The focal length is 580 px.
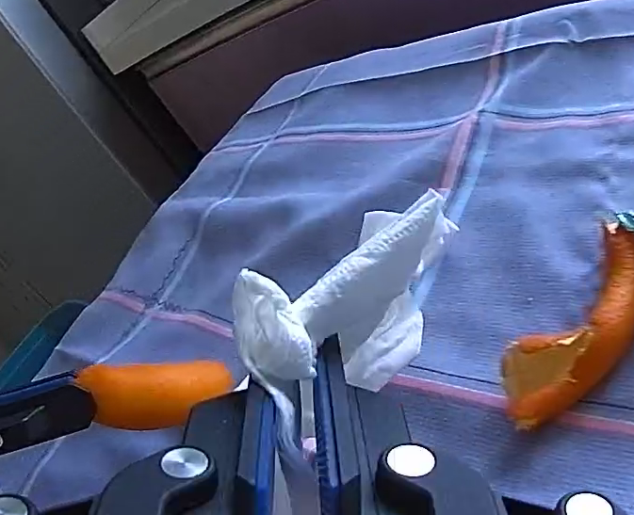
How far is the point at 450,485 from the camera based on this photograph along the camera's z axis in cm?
7.2

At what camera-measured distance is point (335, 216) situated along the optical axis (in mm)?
296

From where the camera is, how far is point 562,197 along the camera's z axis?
232 millimetres

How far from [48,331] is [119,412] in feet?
1.34

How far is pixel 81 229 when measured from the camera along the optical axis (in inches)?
36.36

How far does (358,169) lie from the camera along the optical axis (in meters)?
0.33

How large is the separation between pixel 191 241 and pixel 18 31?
0.51m

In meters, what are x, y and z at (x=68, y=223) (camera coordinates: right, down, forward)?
(-0.424, -0.053, 0.924)

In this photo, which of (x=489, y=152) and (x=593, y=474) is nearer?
(x=593, y=474)

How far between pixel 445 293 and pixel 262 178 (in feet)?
0.59

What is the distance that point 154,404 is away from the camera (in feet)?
0.67

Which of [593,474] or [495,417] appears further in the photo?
[495,417]

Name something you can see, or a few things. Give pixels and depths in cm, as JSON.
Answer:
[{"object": "tissue", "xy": [350, 302], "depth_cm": 12.9}]

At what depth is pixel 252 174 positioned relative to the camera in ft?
1.26

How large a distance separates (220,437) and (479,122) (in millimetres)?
244

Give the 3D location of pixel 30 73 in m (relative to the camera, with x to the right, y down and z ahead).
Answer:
(-0.386, -0.243, 0.684)

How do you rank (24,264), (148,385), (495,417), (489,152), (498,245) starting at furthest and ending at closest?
1. (24,264)
2. (489,152)
3. (498,245)
4. (148,385)
5. (495,417)

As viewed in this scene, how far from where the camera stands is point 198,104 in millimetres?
777
